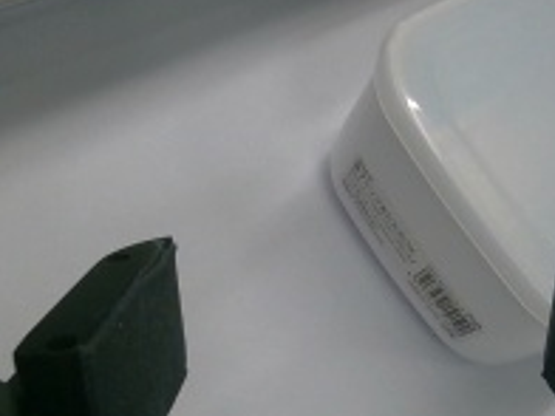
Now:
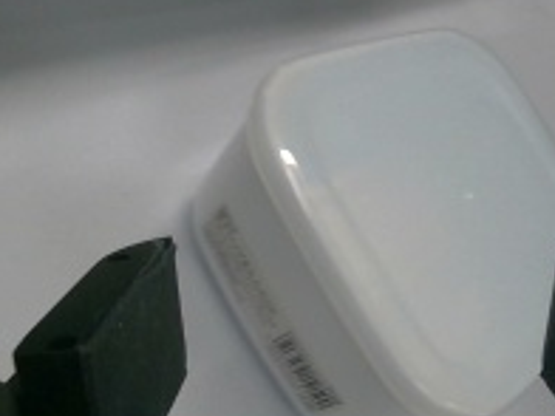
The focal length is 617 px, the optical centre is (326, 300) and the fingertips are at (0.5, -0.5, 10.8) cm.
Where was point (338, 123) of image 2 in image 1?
[459, 65]
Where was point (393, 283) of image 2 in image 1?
[524, 211]
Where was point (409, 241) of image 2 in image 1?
[536, 170]
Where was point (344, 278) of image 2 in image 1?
[476, 211]
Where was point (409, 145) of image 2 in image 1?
[530, 77]
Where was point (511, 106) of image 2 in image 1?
out of view
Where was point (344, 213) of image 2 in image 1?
[471, 150]
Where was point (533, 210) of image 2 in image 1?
out of view
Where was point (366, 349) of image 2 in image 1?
[502, 274]
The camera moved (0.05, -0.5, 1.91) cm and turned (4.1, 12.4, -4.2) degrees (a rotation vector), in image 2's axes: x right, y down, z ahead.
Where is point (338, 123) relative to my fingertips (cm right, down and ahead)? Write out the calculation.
In image 1: (459, 65)
Lens distortion: small
With the camera's turn undone = (459, 65) rotated by (-4.1, -12.4, 4.2) degrees = (336, 125)
Parallax in x = 336 - 338 = -2 px, too small to triangulate
Estimated depth ≈ 16.6 cm
Right of the camera = (x - centre x) · depth / focal length = (338 - 326) · 16.6 / 617 = 0.3 cm
Down from the camera = (y - centre y) · depth / focal length = (123 - 300) · 16.6 / 617 = -4.8 cm
From the fingertips = (right, down, depth) - fingertips = (0.3, -4.8, 16.6) - (0.5, -0.5, 10.8) = (-0.2, -4.3, 5.8) cm
If I closed now, would that point be between the fingertips? no
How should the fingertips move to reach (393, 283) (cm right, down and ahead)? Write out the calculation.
In image 1: (524, 211)
Lens distortion: small
With the camera's turn undone = (524, 211) rotated by (-4.1, -12.4, 4.2) degrees = (387, 268)
Parallax in y = 268 - 283 = -15 px
Pixels from centre = 268 - 300 = -32 px
Depth = (focal length · move down - pixels from centre · move ahead) / parallax = (617 · (-0.5) - (-32) · 1.91) / (-15) = (-308.5 - (-61.12)) / (-15) = -247.38 / (-15) = 16.5 cm
Right of the camera = (x - centre x) · depth / focal length = (393 - 326) · 16.5 / 617 = 1.8 cm
Down from the camera = (y - centre y) · depth / focal length = (283 - 300) · 16.5 / 617 = -0.5 cm
From the fingertips = (right, down, depth) - fingertips = (1.8, -0.5, 16.5) - (0.5, -0.5, 10.8) = (1.3, 0.0, 5.7) cm
If I closed now, would that point be between the fingertips? no
